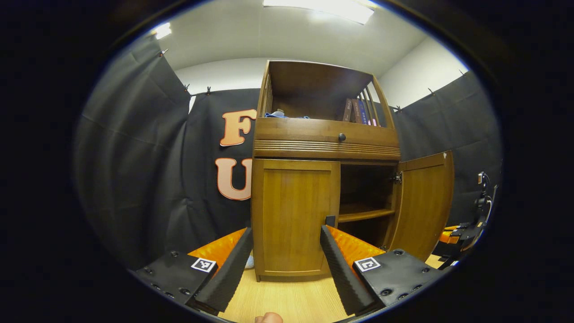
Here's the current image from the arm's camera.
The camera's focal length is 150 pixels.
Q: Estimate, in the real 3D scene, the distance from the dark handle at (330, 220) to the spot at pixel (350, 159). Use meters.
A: 0.233 metres
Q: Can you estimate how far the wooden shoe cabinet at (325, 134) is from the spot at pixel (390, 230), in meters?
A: 0.538 metres
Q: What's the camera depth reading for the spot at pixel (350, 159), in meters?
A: 0.435 metres
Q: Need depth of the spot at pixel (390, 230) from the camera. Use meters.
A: 0.427 metres
